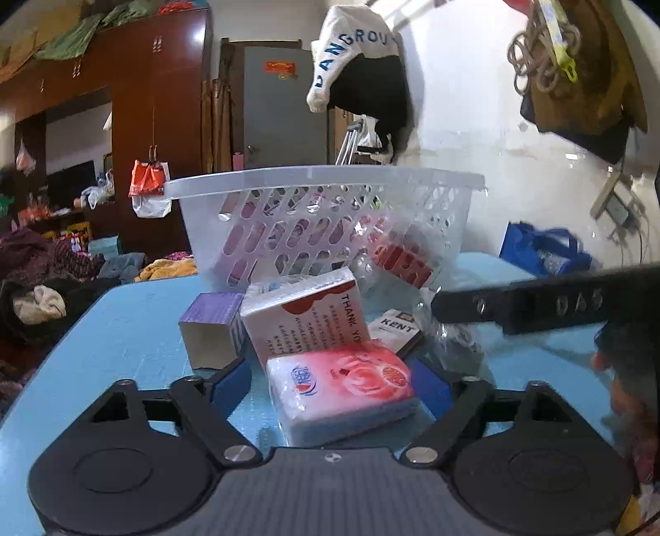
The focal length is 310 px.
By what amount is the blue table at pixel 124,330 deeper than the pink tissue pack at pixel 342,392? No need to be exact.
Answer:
Around 0.11 m
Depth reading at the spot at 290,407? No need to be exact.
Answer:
Around 0.14 m
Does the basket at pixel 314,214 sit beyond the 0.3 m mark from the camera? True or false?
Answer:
False
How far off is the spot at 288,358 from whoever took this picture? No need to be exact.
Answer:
Around 0.17 m
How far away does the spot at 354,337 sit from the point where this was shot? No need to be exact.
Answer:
Around 0.19 m
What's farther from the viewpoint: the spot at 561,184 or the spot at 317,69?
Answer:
The spot at 317,69
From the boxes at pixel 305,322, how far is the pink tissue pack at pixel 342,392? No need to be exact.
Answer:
Around 0.05 m
